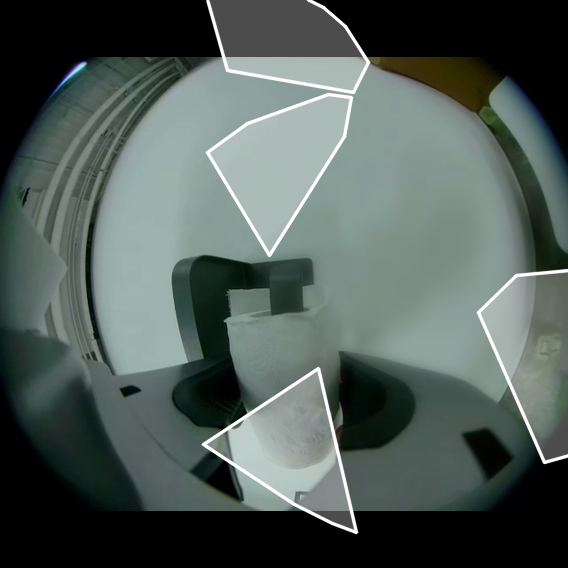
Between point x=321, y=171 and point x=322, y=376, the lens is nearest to point x=322, y=376.
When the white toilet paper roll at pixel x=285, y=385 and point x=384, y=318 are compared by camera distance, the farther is point x=384, y=318.
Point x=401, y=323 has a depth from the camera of 147 millimetres.
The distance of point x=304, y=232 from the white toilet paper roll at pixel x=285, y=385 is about 156 millimetres.
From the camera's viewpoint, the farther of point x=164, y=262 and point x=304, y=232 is point x=164, y=262.
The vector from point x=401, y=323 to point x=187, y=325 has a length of 243 millimetres.
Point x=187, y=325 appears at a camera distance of 82 millimetres.
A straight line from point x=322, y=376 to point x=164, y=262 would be 294 millimetres long.
